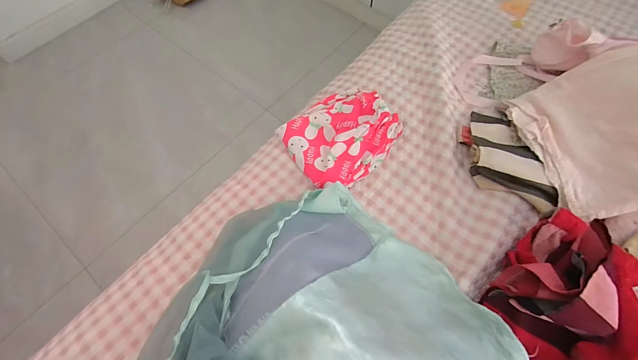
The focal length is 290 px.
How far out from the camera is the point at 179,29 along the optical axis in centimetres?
143.3

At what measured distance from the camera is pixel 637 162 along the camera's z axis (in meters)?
0.451

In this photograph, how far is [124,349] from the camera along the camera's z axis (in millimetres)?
425

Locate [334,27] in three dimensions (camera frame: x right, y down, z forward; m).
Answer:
(0.080, -0.797, 1.518)

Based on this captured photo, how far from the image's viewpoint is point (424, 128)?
584 mm

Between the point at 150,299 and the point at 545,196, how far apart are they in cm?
68.6

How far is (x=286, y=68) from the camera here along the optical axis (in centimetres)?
137.4

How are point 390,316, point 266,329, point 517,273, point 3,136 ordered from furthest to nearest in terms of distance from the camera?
point 3,136
point 517,273
point 390,316
point 266,329

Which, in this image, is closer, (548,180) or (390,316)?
(390,316)

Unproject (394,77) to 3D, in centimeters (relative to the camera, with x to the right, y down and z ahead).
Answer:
(16.9, -23.0, 64.9)

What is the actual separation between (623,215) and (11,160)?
184.8 cm

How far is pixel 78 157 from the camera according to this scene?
1080 mm

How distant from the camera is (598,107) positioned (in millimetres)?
498

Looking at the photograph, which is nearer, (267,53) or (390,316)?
(390,316)

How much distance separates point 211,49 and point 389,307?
4.734ft

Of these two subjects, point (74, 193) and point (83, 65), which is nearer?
point (74, 193)

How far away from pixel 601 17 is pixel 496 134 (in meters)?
0.470

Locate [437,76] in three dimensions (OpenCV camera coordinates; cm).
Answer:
(24.7, -21.6, 60.6)

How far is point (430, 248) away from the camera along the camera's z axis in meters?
0.492

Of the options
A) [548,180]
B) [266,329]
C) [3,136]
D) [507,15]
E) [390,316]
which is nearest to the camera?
[266,329]

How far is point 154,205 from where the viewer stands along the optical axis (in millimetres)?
1013

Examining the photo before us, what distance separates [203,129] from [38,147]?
0.737 metres

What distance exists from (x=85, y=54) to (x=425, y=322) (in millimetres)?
1799
